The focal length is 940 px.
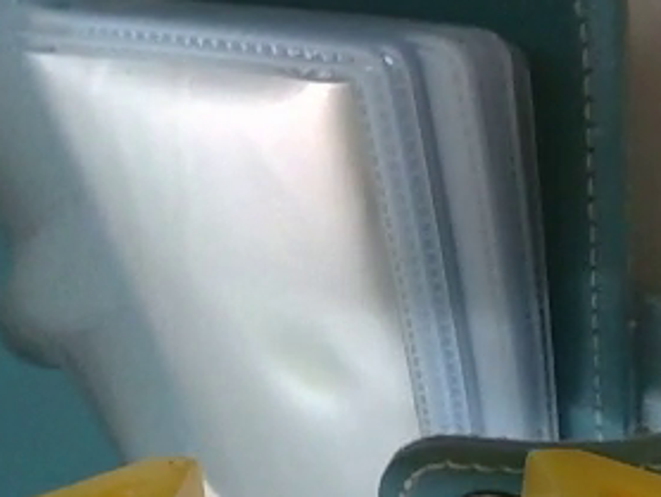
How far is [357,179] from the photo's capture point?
99mm

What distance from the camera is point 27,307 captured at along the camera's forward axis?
150 millimetres

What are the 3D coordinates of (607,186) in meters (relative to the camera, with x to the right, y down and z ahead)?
(0.029, -0.007, 0.099)

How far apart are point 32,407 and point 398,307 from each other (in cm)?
8.1

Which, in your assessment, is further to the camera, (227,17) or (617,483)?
(227,17)

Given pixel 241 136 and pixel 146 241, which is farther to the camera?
pixel 146 241

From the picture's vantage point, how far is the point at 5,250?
14.3 cm

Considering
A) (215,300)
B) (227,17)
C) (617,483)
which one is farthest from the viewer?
(215,300)

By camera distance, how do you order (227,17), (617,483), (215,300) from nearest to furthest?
(617,483) → (227,17) → (215,300)

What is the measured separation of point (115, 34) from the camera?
0.113 metres

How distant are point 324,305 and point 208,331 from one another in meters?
0.028

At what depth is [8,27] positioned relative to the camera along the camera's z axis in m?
0.122

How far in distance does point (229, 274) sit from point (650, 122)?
5.7 cm

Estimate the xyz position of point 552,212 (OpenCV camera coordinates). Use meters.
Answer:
(0.024, -0.004, 0.103)

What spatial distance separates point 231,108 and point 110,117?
0.90 inches

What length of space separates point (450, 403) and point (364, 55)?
44 mm

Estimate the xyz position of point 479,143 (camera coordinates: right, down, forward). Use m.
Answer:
(0.015, -0.011, 0.095)

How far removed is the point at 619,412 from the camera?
0.367 feet

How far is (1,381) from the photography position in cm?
15.6

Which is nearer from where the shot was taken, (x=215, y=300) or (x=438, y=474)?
(x=438, y=474)

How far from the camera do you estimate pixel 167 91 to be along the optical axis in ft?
0.360

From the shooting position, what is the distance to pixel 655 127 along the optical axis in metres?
0.116

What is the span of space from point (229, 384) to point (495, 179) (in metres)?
0.061
